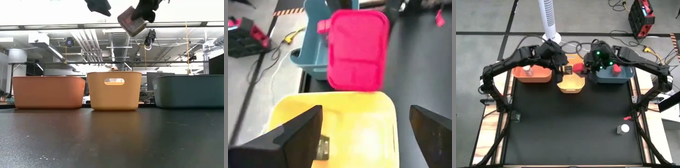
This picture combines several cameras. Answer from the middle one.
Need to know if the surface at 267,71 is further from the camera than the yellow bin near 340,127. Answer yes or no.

yes

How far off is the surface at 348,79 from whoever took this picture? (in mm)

135 mm

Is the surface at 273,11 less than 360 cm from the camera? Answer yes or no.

yes

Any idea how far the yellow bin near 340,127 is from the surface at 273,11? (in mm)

2239 mm

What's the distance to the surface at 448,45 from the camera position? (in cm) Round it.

46 cm

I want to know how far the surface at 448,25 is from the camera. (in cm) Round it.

48 cm

